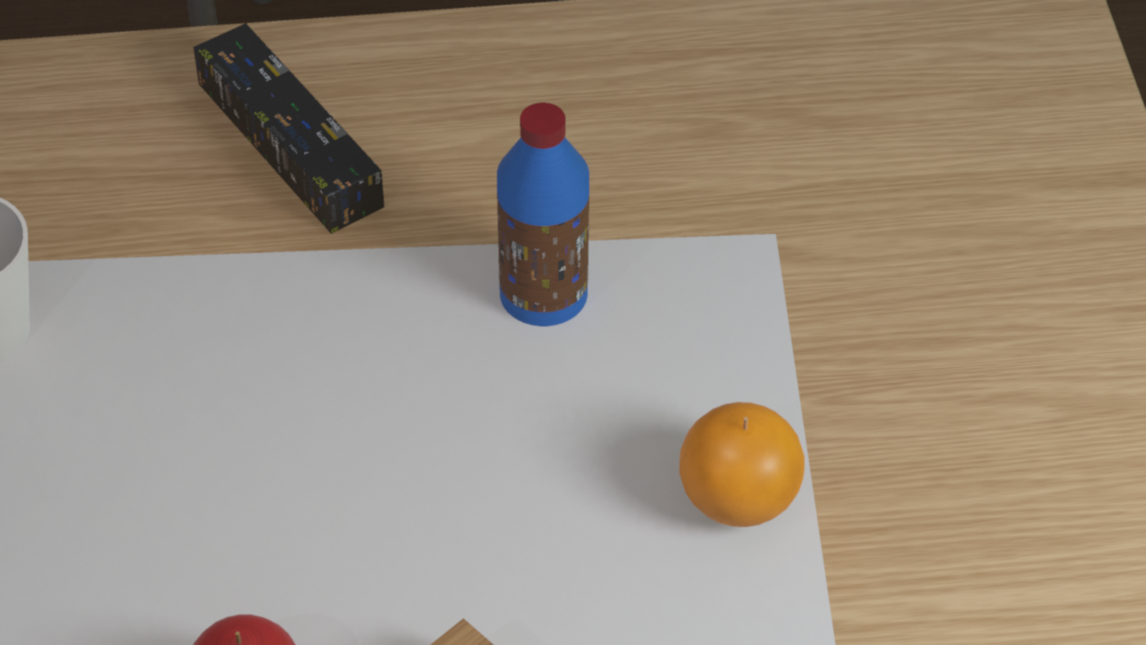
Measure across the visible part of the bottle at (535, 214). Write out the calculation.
Physical span: about 6.1 cm
Opposite edges: (498, 214), (588, 214)
Apparent span = 588 - 498 = 90 px
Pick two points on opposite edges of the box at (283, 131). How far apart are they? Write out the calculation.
Physical span: about 5.7 cm
Opposite edges: (260, 152), (318, 100)
Apparent span = sqrt((318 - 260)^2 + (152 - 100)^2) = 78 px
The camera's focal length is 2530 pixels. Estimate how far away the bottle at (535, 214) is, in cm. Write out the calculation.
Distance = focal length * physical span / apparent span = 2530 * 6.1 / 90 = 171.5 cm
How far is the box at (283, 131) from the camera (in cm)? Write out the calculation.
Distance = focal length * physical span / apparent span = 2530 * 5.7 / 78 = 184.9 cm
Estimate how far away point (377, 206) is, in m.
1.828
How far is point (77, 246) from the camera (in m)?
1.808
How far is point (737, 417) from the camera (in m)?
1.615
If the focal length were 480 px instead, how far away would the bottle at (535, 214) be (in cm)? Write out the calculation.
Distance = focal length * physical span / apparent span = 480 * 6.1 / 90 = 32.5 cm
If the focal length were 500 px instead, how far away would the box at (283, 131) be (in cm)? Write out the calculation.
Distance = focal length * physical span / apparent span = 500 * 5.7 / 78 = 36.5 cm
